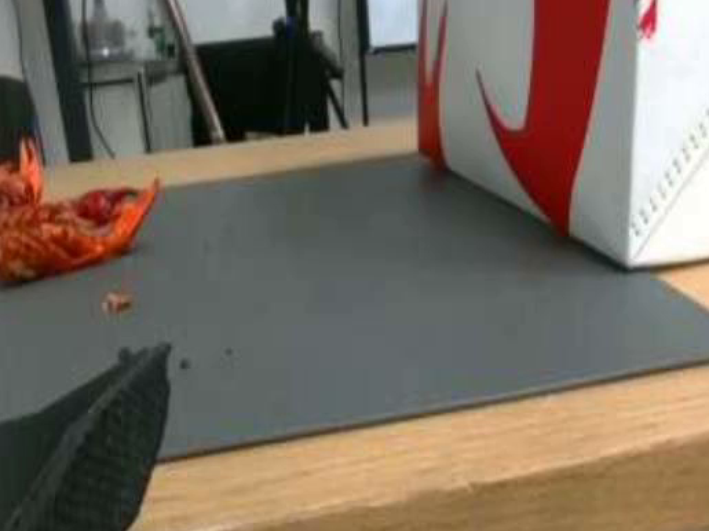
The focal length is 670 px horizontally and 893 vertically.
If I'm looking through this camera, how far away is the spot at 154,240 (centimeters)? approximately 40.2 centimeters
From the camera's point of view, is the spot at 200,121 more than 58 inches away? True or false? true
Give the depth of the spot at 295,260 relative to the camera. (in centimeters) approximately 32.9 centimeters
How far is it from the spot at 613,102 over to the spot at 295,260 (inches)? approximately 6.0 inches
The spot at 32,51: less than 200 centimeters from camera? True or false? true
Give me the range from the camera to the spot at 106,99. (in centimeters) approximately 187.0 centimeters
